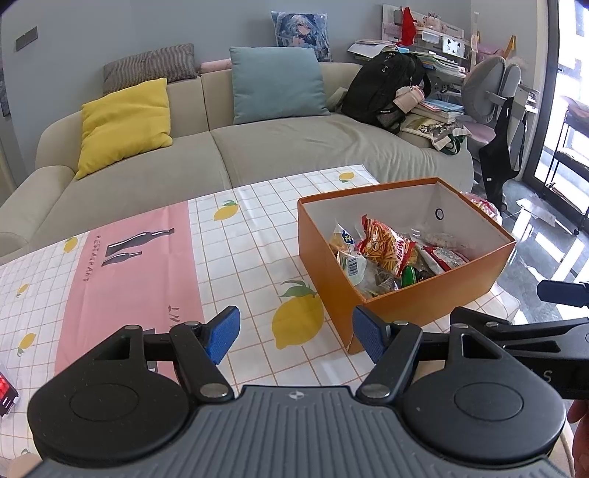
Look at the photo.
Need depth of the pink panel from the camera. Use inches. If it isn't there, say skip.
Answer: about 19.0 inches
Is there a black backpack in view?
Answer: yes
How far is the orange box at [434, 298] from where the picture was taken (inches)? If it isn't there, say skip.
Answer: about 12.6 inches
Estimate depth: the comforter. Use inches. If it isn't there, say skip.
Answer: skip
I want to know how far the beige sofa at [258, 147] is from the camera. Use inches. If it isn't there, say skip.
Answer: about 35.1 inches
